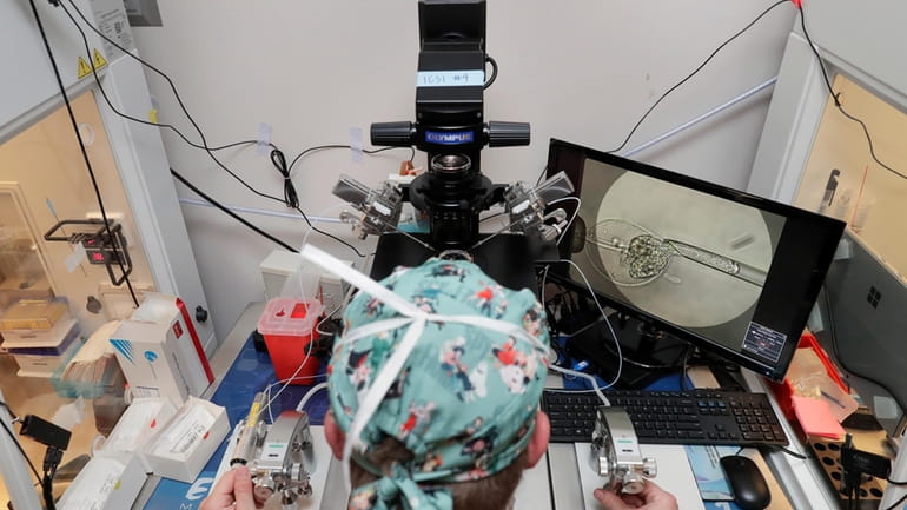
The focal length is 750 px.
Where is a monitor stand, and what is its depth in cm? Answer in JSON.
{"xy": [634, 350], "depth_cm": 137.1}
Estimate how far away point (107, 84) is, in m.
1.277
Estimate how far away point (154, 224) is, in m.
1.431
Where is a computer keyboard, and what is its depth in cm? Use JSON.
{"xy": [669, 416], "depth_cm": 122.8}
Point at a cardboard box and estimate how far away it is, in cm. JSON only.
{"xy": [161, 351], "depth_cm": 125.5}
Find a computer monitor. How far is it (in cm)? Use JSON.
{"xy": [696, 257], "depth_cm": 122.2}
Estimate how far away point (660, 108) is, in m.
1.432
